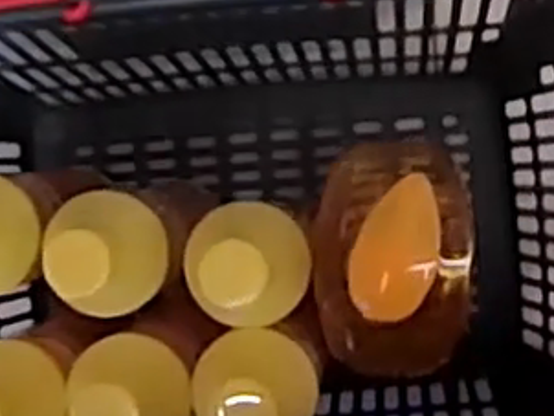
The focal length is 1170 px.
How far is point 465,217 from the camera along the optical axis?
2.241 ft

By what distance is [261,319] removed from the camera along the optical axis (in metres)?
0.500

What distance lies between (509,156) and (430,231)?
232 millimetres

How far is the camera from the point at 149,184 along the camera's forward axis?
2.332 ft

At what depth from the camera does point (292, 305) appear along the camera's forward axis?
50.2cm

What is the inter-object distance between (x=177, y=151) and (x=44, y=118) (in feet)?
0.281

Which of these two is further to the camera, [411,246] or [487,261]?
[487,261]

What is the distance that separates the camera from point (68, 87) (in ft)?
2.109

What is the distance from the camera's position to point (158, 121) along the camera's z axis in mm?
724

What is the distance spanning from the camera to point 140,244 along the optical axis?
1.640 ft

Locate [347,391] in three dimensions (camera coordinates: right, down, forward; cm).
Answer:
(4.1, 10.7, 67.5)

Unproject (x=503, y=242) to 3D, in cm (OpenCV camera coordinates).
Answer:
(13.2, 2.0, 67.2)

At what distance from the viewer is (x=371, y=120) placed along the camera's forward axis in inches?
27.04

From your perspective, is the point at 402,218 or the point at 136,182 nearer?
the point at 402,218

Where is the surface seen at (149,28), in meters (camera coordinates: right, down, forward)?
(-0.058, -0.082, 0.533)

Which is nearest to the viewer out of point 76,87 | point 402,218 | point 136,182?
point 402,218

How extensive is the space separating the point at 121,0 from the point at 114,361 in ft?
0.517

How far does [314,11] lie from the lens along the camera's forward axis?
52.1 cm

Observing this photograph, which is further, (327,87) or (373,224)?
(327,87)

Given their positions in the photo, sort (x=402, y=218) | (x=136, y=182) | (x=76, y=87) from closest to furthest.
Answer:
1. (x=402, y=218)
2. (x=76, y=87)
3. (x=136, y=182)

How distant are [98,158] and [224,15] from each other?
20.5 centimetres

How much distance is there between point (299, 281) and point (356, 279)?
5.0 cm

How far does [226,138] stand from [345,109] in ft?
0.244
